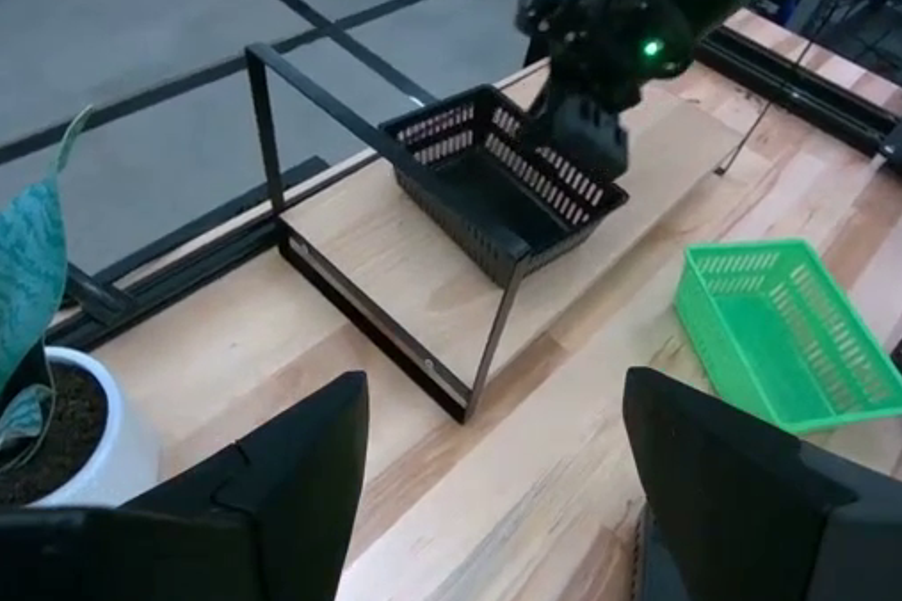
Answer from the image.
How far must the end effector travel sideways and vertically to aim directly at the white pot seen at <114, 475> in cm? Round it.
Answer: Left 18 cm and down 13 cm
In this wrist-cam shot, is the black basket seen at <511, 191> on the left or the right side of the fingers?
Answer: Right
What forward distance along the tool axis separates the fingertips from the white pot in cm? Round it.
Answer: 15 cm
